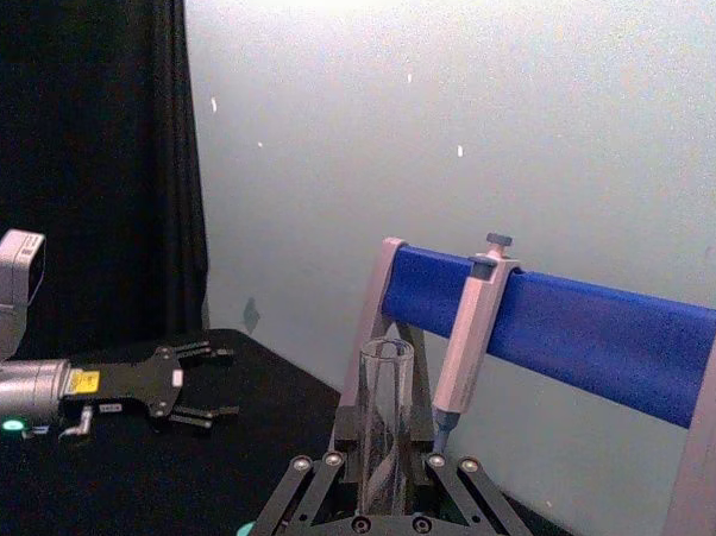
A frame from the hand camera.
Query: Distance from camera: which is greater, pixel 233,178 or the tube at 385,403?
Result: pixel 233,178
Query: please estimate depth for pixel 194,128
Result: 101.0 cm
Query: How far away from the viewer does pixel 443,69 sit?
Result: 51.0 cm
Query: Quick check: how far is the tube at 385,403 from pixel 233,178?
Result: 84.4 cm
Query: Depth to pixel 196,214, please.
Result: 103.8 cm
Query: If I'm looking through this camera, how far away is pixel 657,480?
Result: 39.0 cm
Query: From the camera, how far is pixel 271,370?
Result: 79.2 cm
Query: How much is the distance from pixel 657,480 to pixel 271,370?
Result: 56.7 cm
